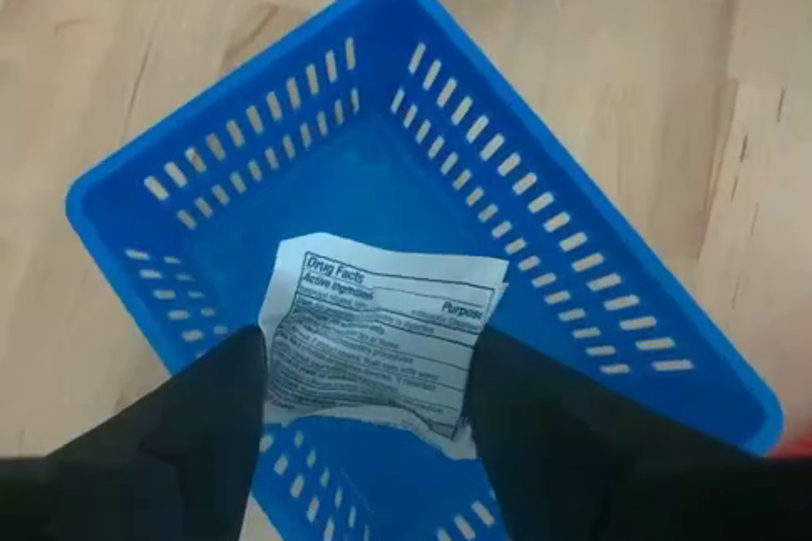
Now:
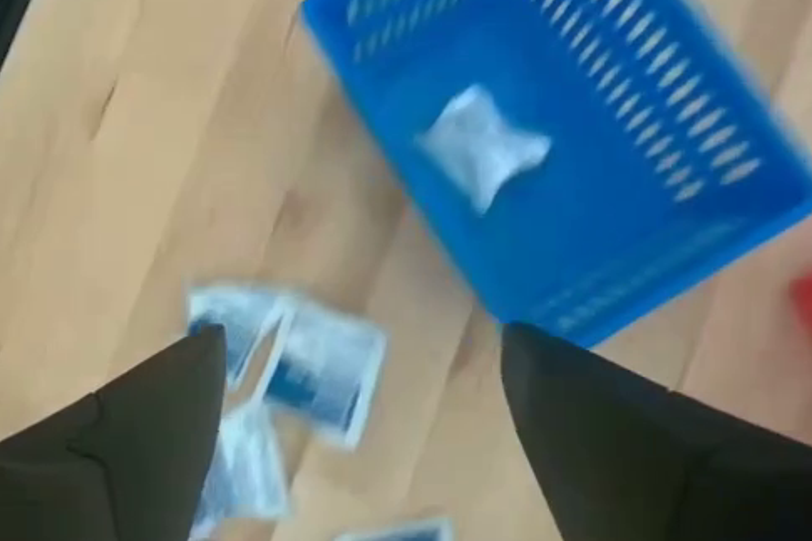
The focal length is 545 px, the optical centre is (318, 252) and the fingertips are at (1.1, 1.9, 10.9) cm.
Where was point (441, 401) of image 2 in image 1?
out of view
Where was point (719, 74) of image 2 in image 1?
[625, 256]
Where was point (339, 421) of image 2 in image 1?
out of view
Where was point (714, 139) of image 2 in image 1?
[634, 323]
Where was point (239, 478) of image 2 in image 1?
out of view
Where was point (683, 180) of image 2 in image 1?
[608, 356]
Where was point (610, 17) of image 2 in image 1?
[489, 166]
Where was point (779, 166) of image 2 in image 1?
[717, 373]
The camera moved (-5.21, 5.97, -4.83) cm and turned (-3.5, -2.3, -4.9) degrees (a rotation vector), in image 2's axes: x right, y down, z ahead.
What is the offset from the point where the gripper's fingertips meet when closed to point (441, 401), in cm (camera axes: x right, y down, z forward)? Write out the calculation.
Match in image 1: out of view, so can't triangulate
Depth by eye ≈ 22.9 cm
Right of the camera = (x - centre x) * depth / focal length = (441 - 318) * 22.9 / 545 = 5.2 cm
Down from the camera = (y - centre y) * depth / focal length = (401 - 252) * 22.9 / 545 = 6.3 cm
Offset = (right, down, depth) - fingertips = (5.2, 6.3, 22.9) - (1.1, 1.9, 10.9) = (4.1, 4.4, 12.0) cm
Between the fingers? no
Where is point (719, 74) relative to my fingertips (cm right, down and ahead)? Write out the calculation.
Match in image 1: (625, 256)
Lens distortion: small
Corrected for the turn = (625, 256) rotated by (3.5, 2.3, 4.9) degrees = (654, 250)
Shift in y = 250 - 74 = 176 px
Pixels from centre = 250 - 252 = -2 px
Depth = (focal length * move down - pixels from centre * move ahead) / shift = (545 * 5.97 - (-2) * (-4.83)) / 176 = (3253.65 - 9.66) / 176 = 3243.99 / 176 = 18.4 cm
Right of the camera ≈ 13.7 cm
Down from the camera ≈ -6.1 cm
Offset = (right, down, depth) - fingertips = (13.7, -6.1, 18.4) - (1.1, 1.9, 10.9) = (12.6, -8.0, 7.5) cm
Between the fingers? no
